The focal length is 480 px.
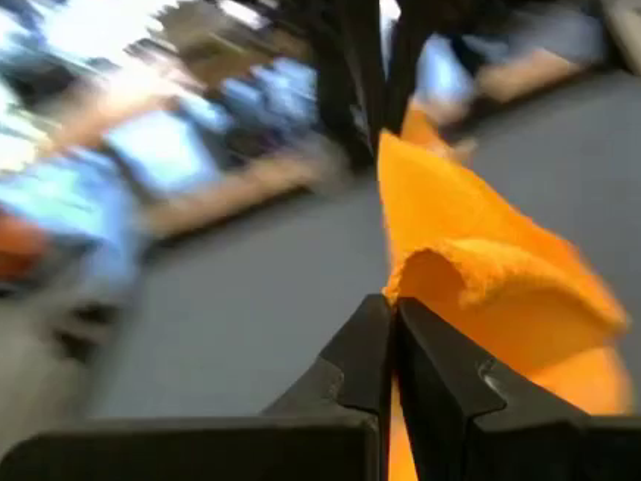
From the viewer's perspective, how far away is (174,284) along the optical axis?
2.318ft

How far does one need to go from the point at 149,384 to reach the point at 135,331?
12.7 cm

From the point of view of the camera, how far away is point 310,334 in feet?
1.607

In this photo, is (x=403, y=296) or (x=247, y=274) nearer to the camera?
(x=403, y=296)

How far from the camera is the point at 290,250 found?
64.6 cm

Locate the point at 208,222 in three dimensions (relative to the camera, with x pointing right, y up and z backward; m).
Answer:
(-0.196, 0.031, -0.847)

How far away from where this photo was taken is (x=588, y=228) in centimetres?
44.3

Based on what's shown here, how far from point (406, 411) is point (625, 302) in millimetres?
353

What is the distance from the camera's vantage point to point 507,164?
0.597m

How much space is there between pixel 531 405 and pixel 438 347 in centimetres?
2.0

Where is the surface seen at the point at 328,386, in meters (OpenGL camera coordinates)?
(0.001, -0.020, -0.066)

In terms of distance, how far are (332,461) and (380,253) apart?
0.523m

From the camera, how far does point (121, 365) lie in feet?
1.945

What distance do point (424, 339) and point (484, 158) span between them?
0.601 m

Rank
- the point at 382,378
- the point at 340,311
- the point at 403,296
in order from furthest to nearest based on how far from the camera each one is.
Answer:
the point at 340,311
the point at 403,296
the point at 382,378

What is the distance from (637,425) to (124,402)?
57.3 centimetres

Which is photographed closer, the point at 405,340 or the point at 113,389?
the point at 405,340

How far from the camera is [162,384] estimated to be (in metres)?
0.526

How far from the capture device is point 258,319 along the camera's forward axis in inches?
21.67

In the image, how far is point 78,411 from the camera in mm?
552

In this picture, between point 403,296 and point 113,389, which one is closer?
point 403,296

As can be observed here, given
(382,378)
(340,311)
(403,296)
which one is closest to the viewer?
(382,378)

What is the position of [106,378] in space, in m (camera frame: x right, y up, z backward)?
(-0.255, -0.166, -0.583)
